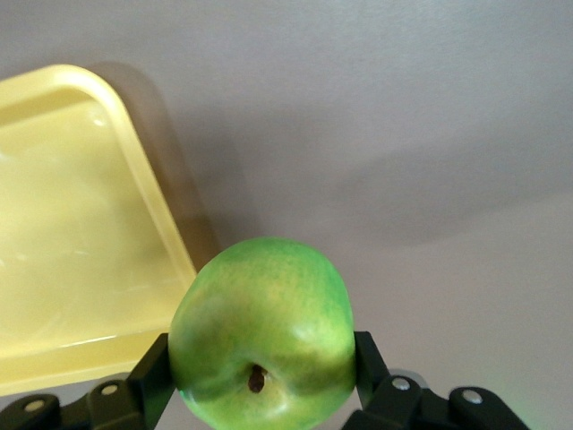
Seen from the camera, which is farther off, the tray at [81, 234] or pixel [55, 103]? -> The tray at [81, 234] is the more distant one.
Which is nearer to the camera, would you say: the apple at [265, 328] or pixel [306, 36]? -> The apple at [265, 328] is nearer the lens.
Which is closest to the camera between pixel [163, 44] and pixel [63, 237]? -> Pixel [163, 44].
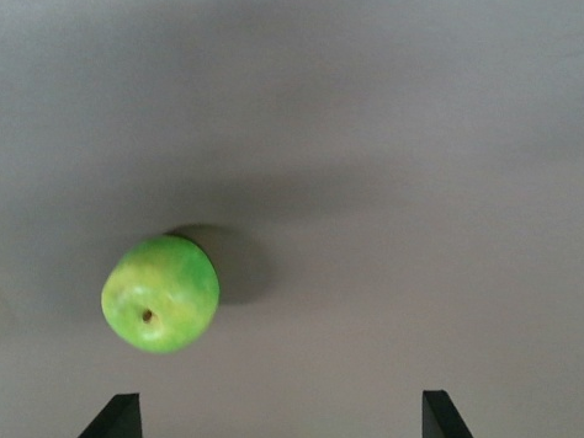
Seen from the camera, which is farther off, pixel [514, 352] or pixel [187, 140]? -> Pixel [514, 352] is the more distant one.
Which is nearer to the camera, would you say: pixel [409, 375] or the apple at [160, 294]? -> The apple at [160, 294] is nearer the lens.
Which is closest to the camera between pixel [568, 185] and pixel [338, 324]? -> Pixel [568, 185].
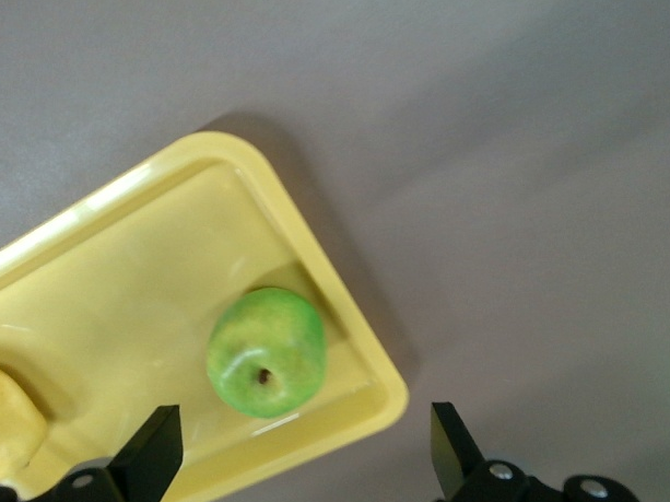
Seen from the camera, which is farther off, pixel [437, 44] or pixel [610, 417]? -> Pixel [610, 417] is the more distant one.
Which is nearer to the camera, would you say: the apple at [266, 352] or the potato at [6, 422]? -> The apple is nearer the lens.
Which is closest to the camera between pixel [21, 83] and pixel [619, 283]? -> Pixel [21, 83].
